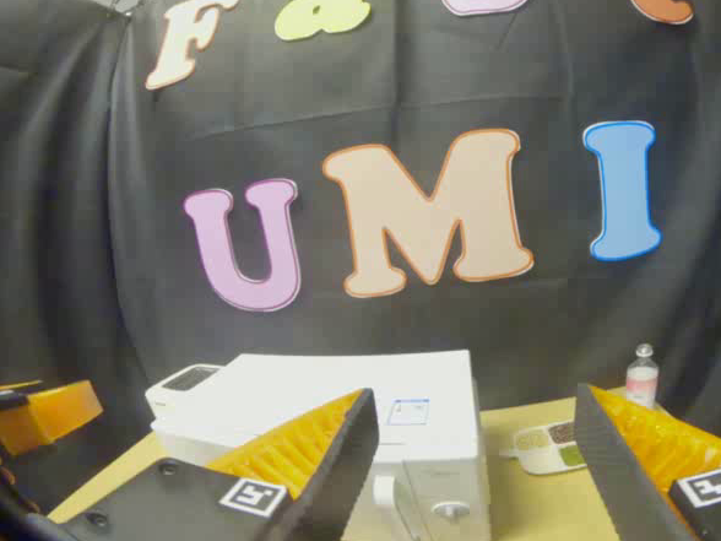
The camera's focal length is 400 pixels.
Prompt: Give me the depth of pixel (417,276). Give it in centimeters. Reply in plain English.
Response: 75.4 cm from the camera.

Prompt: I'd like to know the distance between pixel (185,417) and pixel (597,361). Give it in centimeters. Reply in plain English.
Response: Best guess: 78.8 cm.

Prompt: Tell me if pixel (416,21) is beyond 100 cm from the camera.
Response: no

Prompt: Say which is more distant from the camera: pixel (185,417) or pixel (597,361). Reply in plain English.
Response: Pixel (597,361).

Prompt: What's the range from the camera to pixel (526,427)? Give it in centimeters. Reply in plain English.
Response: 69.1 cm from the camera.

Prompt: Find the depth of pixel (472,59). Give it in centimeters. Reply in plain English.
Response: It's about 63.2 cm away.

Prompt: How far from the camera would you say pixel (325,1) is? Give it in centimeters. Reply in plain English.
Response: Close to 67.0 cm.

Prompt: Tell me the distance between pixel (325,1) and pixel (472,59). Give it in centimeters. Reply in plain English.
Response: The distance is about 36.9 cm.

